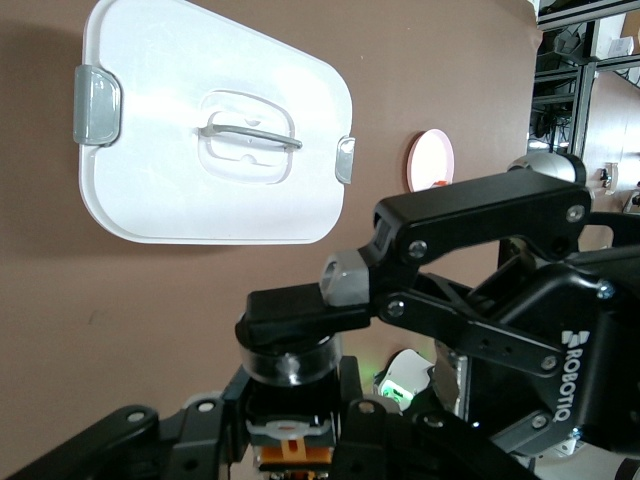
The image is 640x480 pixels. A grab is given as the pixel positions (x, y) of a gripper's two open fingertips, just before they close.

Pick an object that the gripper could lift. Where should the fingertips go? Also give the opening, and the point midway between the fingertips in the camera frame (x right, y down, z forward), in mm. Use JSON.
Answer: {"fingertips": [[253, 150], [255, 123]], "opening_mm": 29, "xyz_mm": [-75, -118, 427]}

